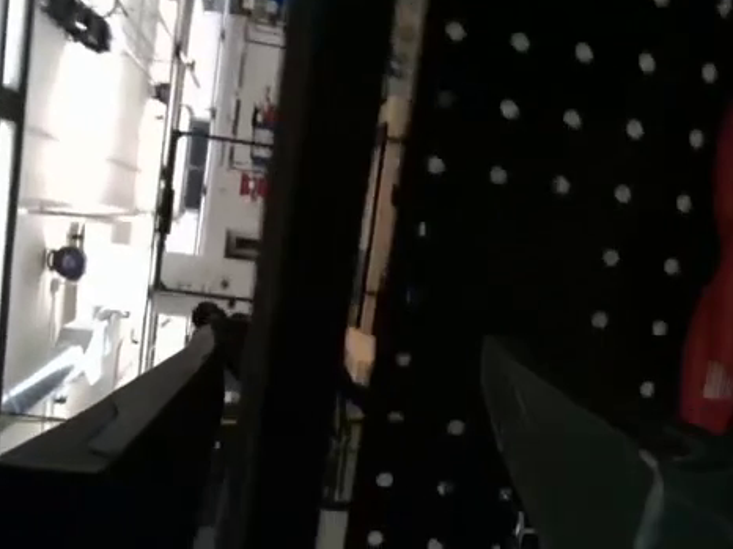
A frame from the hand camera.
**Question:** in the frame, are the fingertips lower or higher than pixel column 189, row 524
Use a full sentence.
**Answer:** The fingertips are higher in the frame.

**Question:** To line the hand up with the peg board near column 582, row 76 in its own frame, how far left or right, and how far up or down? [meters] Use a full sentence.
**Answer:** To line the gripper up with the peg board near column 582, row 76 in its own frame, it should move 0.121 m to the right and 0.060 m up.

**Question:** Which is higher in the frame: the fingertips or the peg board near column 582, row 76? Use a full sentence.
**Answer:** In the frame, the peg board near column 582, row 76 appears higher than the fingertips.

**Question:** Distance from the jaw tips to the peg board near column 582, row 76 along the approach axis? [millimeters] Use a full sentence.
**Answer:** The axial distance from the jaws to the peg board near column 582, row 76 is 171 mm.

